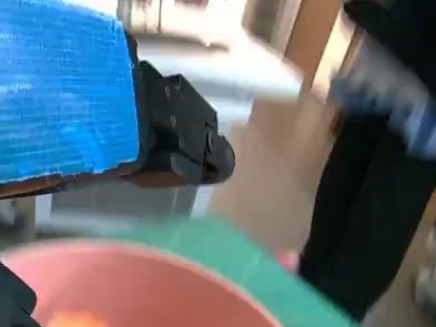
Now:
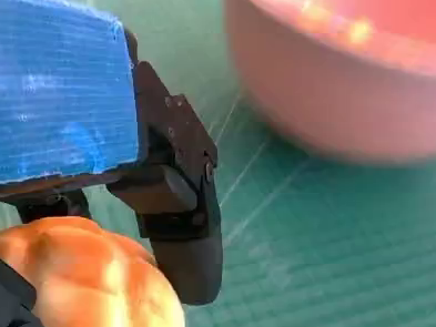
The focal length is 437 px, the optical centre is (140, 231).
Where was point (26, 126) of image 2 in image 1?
moved
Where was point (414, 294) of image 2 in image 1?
out of view
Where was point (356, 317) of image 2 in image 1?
out of view
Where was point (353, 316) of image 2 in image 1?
out of view
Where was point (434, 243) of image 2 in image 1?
out of view
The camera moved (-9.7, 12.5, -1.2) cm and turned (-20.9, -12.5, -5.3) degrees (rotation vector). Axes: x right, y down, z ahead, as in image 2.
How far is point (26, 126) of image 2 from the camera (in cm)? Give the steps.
Match in image 1: it moved, so can't triangulate
Depth ≈ 6.4 cm
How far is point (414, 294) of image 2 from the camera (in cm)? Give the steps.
Match in image 1: out of view, so can't triangulate
Depth ≈ 21.9 cm
